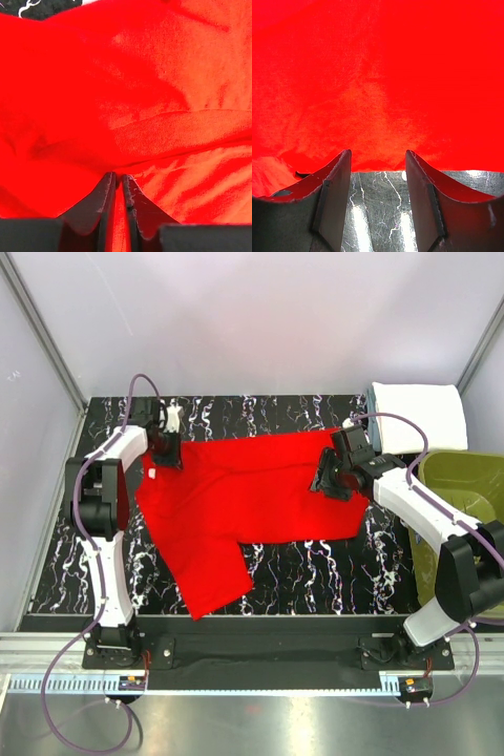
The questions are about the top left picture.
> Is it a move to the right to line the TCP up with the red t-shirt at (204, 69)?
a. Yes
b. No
a. Yes
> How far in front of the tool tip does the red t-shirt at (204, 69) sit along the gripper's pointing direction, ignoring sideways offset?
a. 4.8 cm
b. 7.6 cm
a. 4.8 cm
